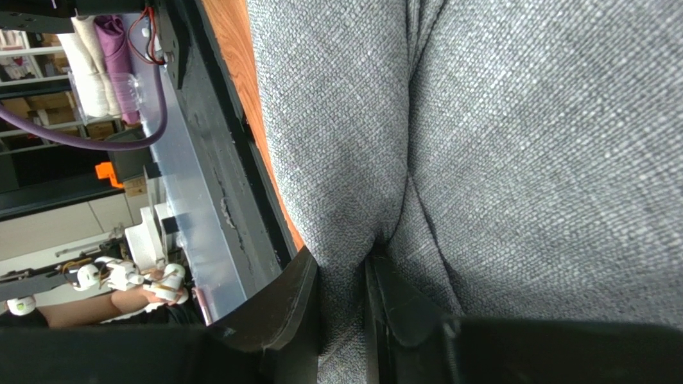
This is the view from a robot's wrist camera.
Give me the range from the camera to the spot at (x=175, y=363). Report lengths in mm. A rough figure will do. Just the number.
32
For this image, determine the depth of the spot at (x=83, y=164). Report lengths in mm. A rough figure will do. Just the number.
4025
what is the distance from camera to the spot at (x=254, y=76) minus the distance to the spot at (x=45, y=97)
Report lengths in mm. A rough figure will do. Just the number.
-3721
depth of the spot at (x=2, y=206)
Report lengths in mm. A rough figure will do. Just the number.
3622
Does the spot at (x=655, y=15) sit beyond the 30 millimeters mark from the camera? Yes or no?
yes
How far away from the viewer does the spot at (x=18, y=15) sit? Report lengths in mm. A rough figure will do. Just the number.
298
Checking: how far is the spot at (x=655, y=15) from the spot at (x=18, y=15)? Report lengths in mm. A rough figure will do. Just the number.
379
